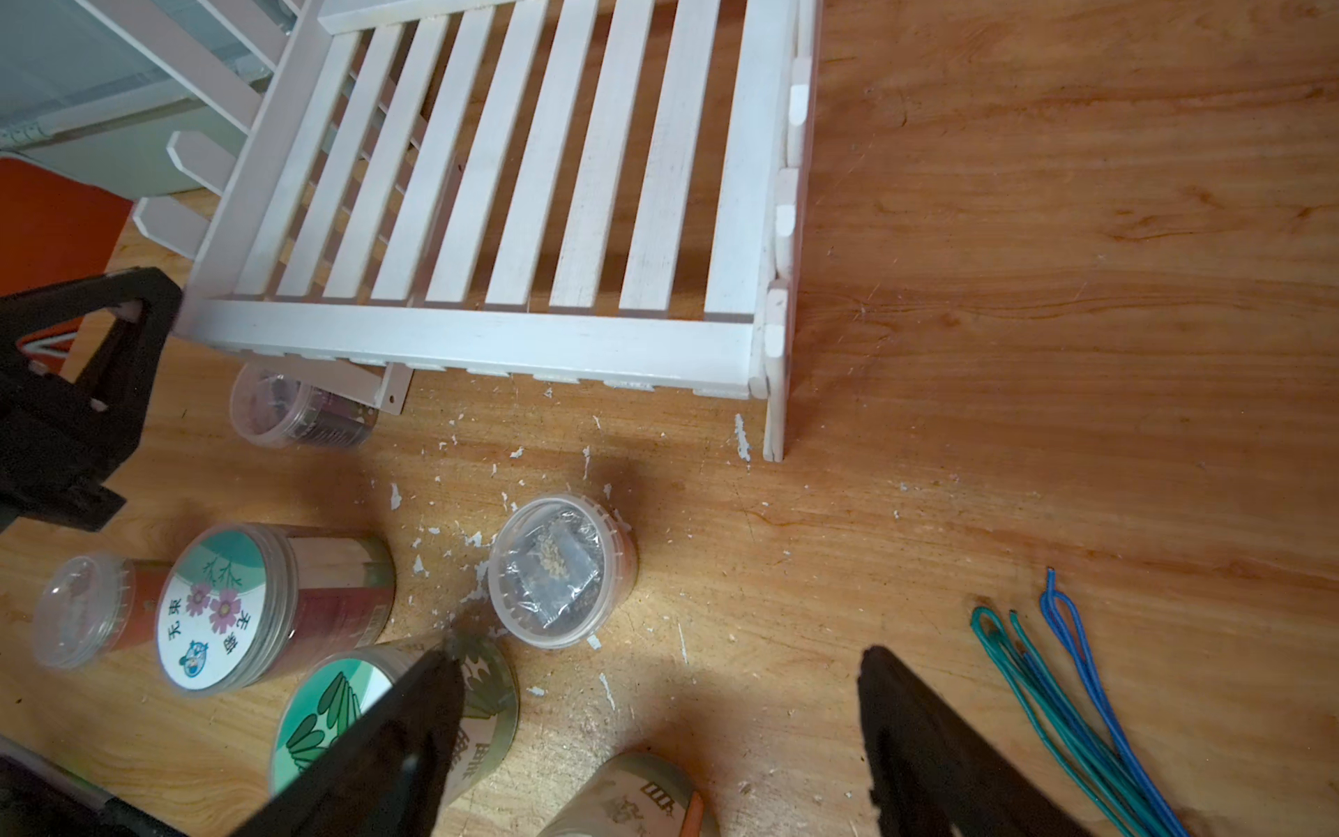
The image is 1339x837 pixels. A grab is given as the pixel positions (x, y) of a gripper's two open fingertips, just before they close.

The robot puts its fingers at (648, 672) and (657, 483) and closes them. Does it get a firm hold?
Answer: No

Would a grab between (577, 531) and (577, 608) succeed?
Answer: No

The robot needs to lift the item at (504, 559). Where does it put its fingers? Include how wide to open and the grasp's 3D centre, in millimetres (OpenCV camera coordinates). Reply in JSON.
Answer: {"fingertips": [[575, 663], [577, 483]], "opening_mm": 89, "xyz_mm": [-44, 84, 261]}

